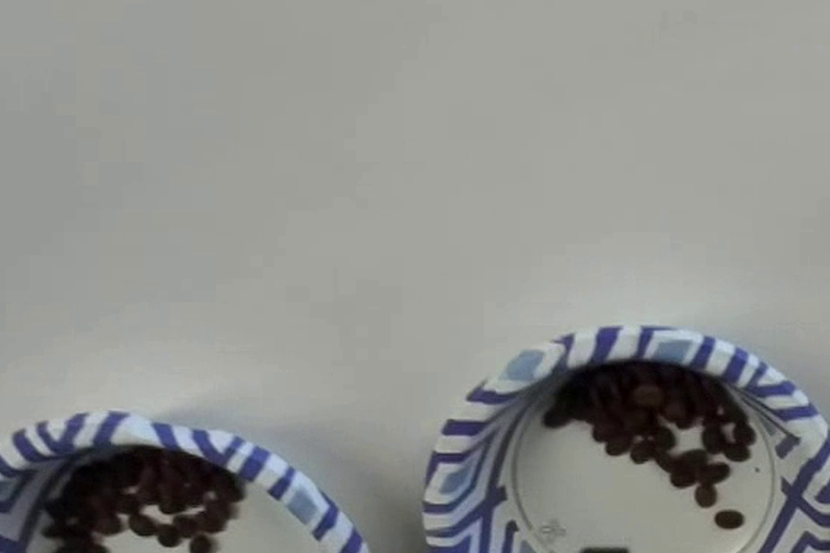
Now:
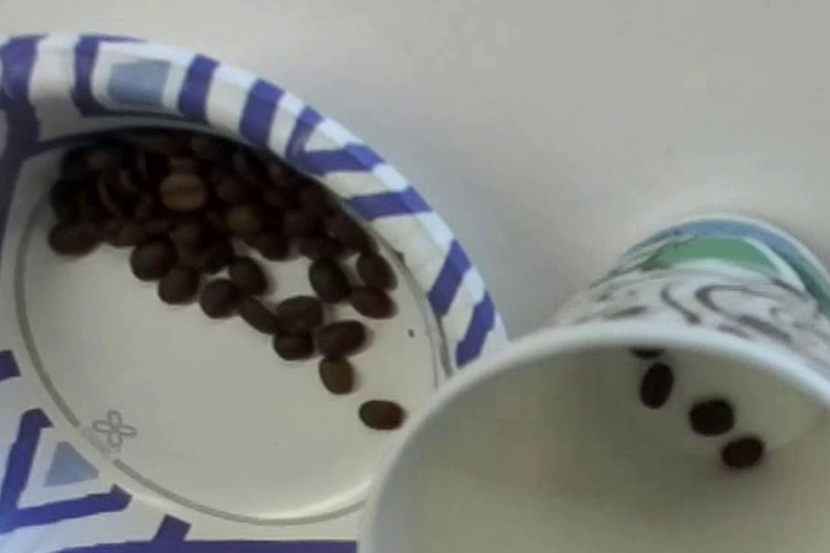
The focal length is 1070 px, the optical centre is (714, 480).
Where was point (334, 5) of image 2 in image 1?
[745, 285]
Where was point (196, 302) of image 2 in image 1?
[627, 454]
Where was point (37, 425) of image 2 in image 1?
[512, 530]
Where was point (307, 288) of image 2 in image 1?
[699, 444]
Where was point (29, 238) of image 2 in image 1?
[532, 418]
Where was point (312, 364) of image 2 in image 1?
[692, 489]
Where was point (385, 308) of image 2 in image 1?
[744, 455]
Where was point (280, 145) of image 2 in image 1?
[744, 381]
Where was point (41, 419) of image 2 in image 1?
[514, 526]
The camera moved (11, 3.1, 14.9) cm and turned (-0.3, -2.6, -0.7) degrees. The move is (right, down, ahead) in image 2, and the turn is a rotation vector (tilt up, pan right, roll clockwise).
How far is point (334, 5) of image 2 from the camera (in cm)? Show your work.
Match in image 1: (745, 285)
Lens distortion: small
Without the rotation = (745, 285) rotated by (0.3, 2.6, 0.7) degrees = (796, 279)
Shift in x = 796 - 334 = 462 px
Pixels from centre = 796 - 714 = 82 px
Depth = (focal length × move right - pixels from centre × move ahead) / shift = (1070 × 11 - 82 × 14.9) / 462 = (11770 - 1221.8) / 462 = 10548.2 / 462 = 22.8 cm
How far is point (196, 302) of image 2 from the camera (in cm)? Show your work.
Match in image 1: (627, 454)
Lens distortion: small
Without the rotation = (627, 454) rotated by (0.3, 2.6, 0.7) degrees = (676, 448)
Shift in x = 676 - 196 = 480 px
Pixels from centre = 676 - 714 = -38 px
Depth = (focal length × move right - pixels from centre × move ahead) / shift = (1070 × 11 - (-38) × 14.9) / 480 = (11770 - (-566.2)) / 480 = 12336.2 / 480 = 25.7 cm
